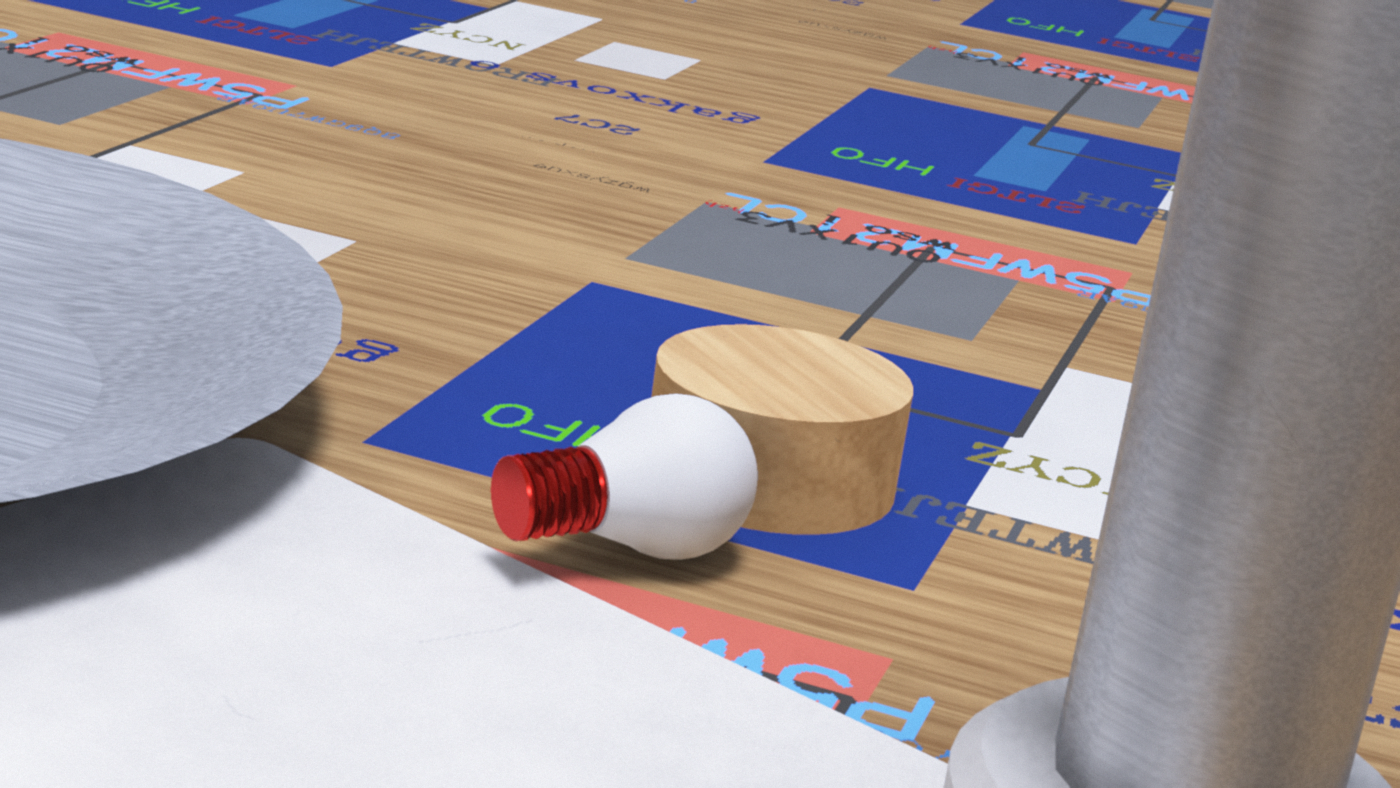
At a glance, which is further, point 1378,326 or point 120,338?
point 120,338

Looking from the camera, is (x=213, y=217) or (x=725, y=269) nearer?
(x=213, y=217)

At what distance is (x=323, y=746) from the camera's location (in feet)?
1.207

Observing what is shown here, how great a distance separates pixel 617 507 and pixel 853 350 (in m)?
0.094

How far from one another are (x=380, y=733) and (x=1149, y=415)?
5.75 inches

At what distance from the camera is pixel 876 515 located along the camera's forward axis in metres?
0.480

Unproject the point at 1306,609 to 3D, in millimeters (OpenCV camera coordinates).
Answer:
(78, 28, 292)

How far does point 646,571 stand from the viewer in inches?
17.49

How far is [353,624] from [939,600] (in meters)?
0.118

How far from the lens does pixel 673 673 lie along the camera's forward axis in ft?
1.332

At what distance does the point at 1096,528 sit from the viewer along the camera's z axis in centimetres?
49.3

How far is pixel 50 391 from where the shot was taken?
47.7 centimetres

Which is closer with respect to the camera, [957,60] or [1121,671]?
[1121,671]

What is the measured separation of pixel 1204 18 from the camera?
107.5cm

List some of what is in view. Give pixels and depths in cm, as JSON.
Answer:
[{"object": "bulb", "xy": [637, 481], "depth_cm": 43.0}]

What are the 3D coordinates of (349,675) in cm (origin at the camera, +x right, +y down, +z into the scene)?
(-6.1, 4.9, 39.0)

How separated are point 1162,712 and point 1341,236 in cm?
6.9

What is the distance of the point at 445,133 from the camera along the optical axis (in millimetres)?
718
